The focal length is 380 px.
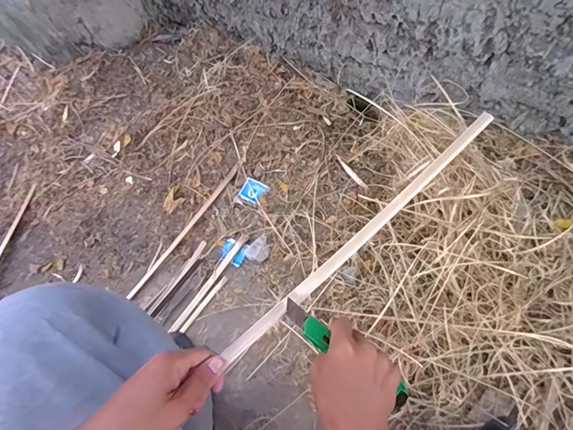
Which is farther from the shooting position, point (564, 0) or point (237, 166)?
point (237, 166)

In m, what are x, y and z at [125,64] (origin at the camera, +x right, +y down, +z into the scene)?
(-0.474, -0.453, 1.201)

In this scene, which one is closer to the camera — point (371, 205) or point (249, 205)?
point (371, 205)

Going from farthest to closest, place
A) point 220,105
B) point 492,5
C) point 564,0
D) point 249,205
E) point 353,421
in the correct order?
1. point 220,105
2. point 249,205
3. point 492,5
4. point 564,0
5. point 353,421

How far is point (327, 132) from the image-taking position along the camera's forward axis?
105.0 centimetres

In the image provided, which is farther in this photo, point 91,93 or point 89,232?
point 91,93

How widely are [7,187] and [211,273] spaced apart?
2.150 ft

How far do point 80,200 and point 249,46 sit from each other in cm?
65.2

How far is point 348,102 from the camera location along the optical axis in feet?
3.633

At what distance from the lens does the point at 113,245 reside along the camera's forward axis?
1.032 meters

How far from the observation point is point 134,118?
1159 mm

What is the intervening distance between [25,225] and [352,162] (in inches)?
34.44

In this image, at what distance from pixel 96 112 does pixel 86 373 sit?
37.11 inches

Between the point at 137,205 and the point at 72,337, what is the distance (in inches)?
26.19

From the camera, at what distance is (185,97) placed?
1147 millimetres

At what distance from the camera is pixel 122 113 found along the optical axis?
1.167m

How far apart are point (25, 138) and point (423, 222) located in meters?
1.156

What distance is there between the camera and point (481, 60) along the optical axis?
842 millimetres

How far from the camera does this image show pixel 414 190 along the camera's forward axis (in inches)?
16.90

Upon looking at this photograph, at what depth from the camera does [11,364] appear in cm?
43.1

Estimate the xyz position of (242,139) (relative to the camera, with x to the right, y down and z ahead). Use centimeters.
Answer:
(-11.8, -21.1, 108.7)

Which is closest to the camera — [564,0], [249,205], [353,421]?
[353,421]

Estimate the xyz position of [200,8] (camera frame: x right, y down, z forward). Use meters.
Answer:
(-0.250, -0.620, 1.176)
